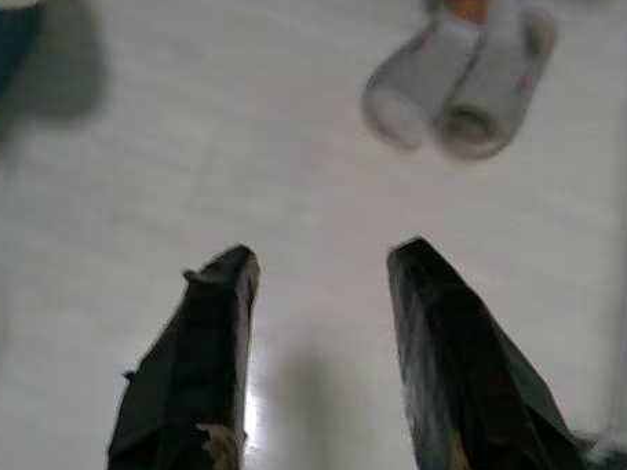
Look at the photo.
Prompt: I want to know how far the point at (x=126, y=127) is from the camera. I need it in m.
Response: Maybe 0.814m.

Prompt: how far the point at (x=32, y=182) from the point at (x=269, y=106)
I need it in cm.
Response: I get 36.5cm.

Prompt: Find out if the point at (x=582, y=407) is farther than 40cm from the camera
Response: Yes.

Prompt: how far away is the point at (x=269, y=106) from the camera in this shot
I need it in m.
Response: 0.834m from the camera.

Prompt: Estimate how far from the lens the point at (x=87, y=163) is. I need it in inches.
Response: Maybe 31.4in.

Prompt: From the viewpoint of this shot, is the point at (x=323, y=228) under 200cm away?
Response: Yes.

